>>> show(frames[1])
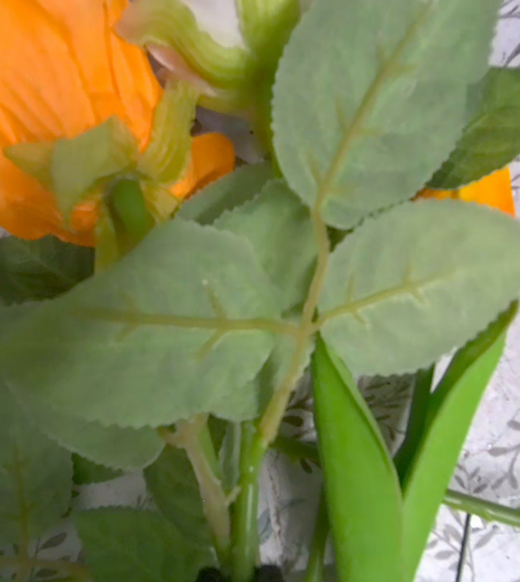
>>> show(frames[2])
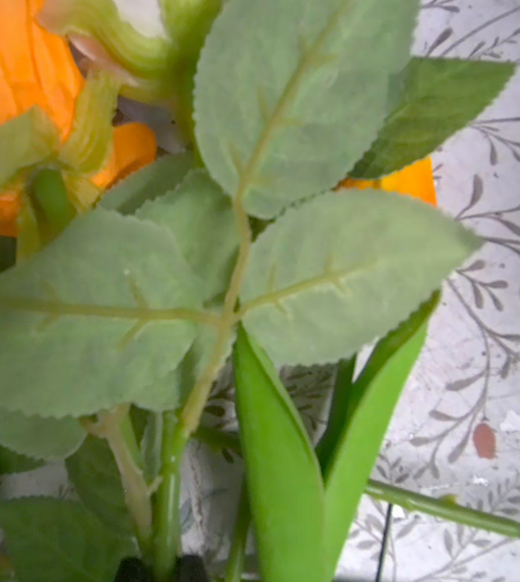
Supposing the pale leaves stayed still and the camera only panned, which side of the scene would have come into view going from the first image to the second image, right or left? Right
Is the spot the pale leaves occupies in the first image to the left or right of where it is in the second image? Right
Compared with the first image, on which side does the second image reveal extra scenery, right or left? Right
